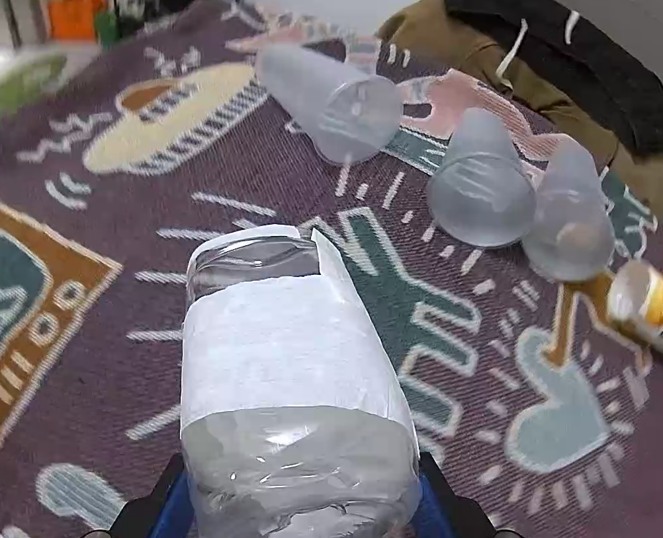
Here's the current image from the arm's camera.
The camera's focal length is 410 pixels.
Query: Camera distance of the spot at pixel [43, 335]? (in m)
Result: Roughly 0.218 m.
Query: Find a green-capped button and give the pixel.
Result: Green-capped button not visible.
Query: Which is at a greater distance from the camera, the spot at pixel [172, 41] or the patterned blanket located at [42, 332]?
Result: The spot at pixel [172, 41].
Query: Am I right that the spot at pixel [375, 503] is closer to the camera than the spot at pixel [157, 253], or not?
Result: Yes.
